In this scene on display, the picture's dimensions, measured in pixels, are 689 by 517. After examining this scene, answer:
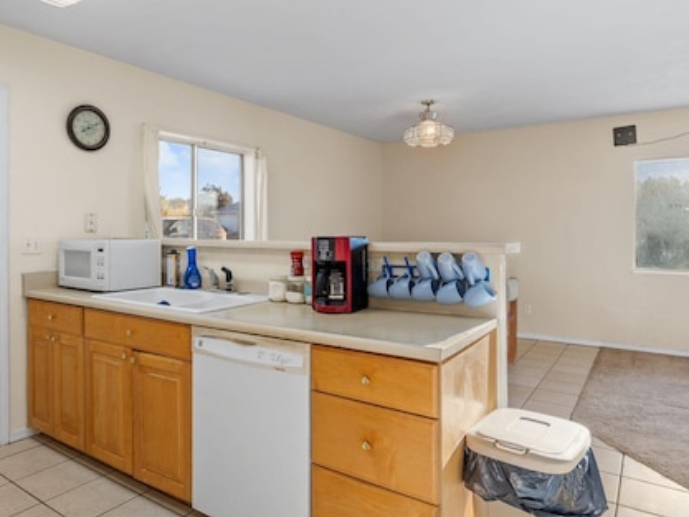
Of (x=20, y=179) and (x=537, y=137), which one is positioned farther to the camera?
(x=537, y=137)

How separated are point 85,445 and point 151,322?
2.93ft

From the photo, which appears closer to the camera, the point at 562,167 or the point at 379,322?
the point at 379,322

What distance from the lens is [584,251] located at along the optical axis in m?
5.39

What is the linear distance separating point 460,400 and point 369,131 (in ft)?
15.5

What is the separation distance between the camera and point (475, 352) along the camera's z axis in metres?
1.74

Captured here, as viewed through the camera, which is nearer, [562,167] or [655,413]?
[655,413]

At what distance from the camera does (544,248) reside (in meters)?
5.59

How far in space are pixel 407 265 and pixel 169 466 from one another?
54.8 inches

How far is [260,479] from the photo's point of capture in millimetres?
1768

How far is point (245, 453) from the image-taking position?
5.89 feet

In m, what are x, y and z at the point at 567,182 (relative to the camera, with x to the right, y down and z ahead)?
(2.50, -0.87, 5.43)

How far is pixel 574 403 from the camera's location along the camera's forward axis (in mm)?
3548

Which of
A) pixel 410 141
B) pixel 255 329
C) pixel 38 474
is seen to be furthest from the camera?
pixel 410 141

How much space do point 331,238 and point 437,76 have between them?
2383 mm

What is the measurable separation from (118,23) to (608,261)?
5141 millimetres

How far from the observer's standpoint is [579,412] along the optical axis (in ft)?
11.1

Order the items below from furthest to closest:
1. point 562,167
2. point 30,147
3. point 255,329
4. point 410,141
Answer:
point 562,167 > point 410,141 > point 30,147 > point 255,329

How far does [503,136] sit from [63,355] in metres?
5.17

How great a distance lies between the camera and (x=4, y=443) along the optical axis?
266 cm

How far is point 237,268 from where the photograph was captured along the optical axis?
275 centimetres

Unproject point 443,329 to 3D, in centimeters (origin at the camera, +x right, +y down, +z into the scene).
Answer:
(36, 26, 173)

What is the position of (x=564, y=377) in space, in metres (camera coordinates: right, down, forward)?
(1.88, 1.02, 4.19)
